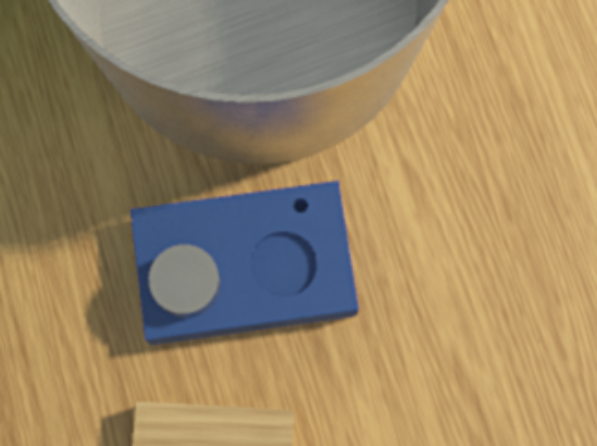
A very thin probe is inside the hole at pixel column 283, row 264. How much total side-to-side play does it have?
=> 1.1 inches.
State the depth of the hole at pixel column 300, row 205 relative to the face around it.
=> 0.3 inches.
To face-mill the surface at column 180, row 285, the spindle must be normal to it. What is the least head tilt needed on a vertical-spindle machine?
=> 0 deg.
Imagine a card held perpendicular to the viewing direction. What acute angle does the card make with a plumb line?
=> 78 deg.
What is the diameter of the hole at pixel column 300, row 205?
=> 0.3 inches.
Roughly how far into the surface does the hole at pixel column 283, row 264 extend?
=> 0.2 inches.
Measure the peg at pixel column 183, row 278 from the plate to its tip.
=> 0.6 inches.
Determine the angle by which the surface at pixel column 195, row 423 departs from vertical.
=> 90 deg.
